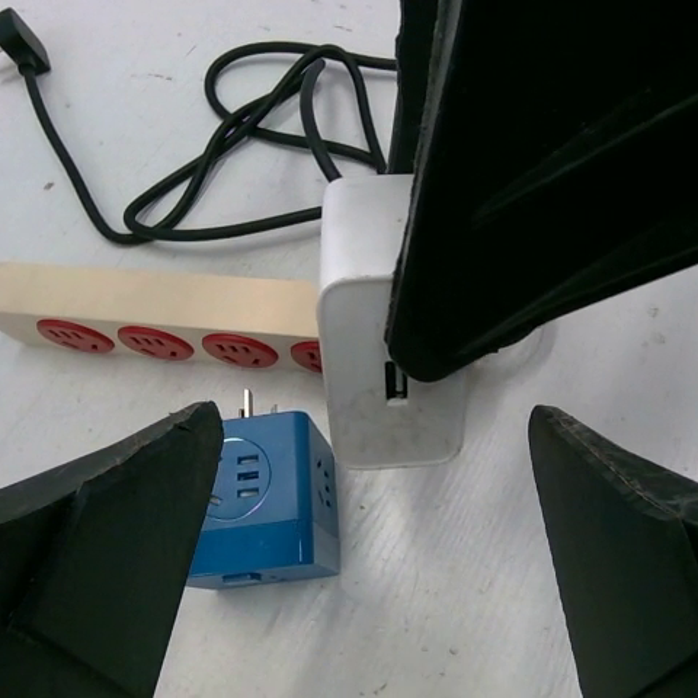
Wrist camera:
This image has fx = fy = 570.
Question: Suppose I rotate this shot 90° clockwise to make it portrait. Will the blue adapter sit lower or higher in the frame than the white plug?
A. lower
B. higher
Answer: B

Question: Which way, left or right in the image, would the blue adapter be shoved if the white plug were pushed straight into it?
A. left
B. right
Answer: A

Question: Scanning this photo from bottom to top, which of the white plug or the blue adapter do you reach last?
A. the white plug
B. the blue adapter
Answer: A

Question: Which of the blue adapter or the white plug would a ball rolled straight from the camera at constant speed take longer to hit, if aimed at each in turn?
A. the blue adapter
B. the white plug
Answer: A

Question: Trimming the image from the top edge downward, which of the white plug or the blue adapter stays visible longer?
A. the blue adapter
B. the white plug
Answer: A

